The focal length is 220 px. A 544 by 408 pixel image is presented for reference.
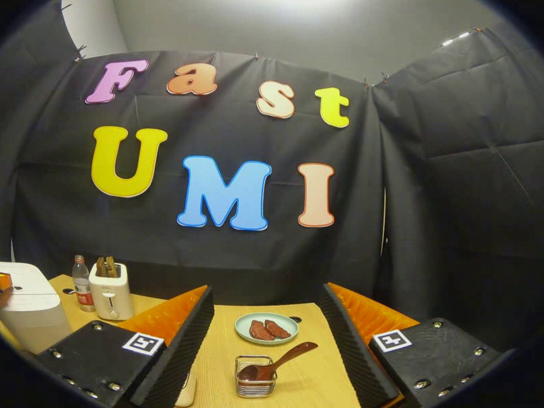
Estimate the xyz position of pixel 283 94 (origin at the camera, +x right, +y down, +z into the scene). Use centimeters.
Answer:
(6.1, -60.8, 95.1)

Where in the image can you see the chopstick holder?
(255, 384)

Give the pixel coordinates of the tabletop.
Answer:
(298, 396)

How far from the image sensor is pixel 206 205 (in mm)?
790

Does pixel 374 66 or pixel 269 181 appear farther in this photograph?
pixel 374 66

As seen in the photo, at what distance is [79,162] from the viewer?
2.099 feet

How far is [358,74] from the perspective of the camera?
130.0cm

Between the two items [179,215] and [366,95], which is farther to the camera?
[366,95]

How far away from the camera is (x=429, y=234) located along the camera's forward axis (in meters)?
0.755

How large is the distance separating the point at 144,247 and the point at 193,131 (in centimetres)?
55.1

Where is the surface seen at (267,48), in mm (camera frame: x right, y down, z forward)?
(-22, -1211, 1146)

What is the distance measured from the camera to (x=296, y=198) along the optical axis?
886mm

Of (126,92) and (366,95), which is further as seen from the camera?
(366,95)

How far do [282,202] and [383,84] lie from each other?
1.093 meters

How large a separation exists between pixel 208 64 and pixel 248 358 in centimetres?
134.6

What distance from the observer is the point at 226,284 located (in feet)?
2.522

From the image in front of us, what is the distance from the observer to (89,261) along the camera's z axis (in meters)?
0.624

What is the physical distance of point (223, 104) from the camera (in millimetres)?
851

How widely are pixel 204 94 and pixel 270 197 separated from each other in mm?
602
